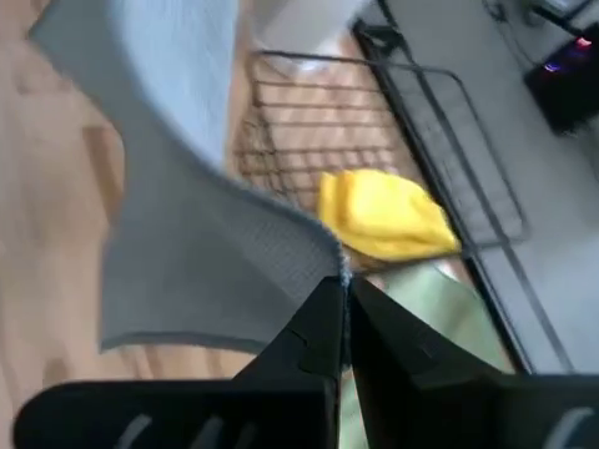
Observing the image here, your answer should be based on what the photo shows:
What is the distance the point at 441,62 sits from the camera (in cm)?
238.0

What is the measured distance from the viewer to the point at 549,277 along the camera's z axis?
204.4 centimetres

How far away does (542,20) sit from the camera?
305.7 cm

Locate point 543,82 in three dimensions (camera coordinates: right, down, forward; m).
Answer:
(1.640, -0.952, 2.664)

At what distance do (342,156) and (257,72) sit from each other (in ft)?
0.51

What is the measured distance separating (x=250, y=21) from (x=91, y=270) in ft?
1.23

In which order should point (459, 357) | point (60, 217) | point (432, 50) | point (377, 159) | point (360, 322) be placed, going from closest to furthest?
1. point (459, 357)
2. point (360, 322)
3. point (60, 217)
4. point (377, 159)
5. point (432, 50)

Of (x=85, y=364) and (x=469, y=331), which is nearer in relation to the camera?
(x=85, y=364)

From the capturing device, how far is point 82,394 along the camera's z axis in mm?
35

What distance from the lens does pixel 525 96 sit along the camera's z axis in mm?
2644

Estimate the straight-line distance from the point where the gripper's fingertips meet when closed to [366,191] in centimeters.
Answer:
36.5

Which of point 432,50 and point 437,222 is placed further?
point 432,50

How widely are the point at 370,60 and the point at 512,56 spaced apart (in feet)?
8.90

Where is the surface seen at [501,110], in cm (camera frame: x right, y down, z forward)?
(124.1, -70.3, 245.2)

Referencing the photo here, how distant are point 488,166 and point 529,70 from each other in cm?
116.6

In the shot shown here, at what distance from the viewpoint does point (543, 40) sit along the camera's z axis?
3.01 m

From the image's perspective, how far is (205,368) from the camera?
14.30 inches

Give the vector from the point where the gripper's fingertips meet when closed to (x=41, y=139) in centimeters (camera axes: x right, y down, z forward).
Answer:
(-25.2, -9.8, 26.8)

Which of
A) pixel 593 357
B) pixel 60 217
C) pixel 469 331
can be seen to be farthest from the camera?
pixel 593 357

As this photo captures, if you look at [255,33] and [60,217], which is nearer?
[60,217]

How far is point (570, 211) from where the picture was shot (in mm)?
2358

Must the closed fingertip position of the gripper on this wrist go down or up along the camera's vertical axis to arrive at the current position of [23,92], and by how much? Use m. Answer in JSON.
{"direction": "up", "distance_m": 0.144}

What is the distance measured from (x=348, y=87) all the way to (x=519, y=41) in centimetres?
303.2

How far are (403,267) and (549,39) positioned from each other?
341.4 centimetres

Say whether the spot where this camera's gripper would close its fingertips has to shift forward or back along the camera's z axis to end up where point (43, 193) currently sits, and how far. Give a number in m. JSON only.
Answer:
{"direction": "forward", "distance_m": 0.251}

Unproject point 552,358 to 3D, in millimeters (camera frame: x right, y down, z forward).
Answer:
(1162, 617, 1818)

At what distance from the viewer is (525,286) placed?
195.2cm
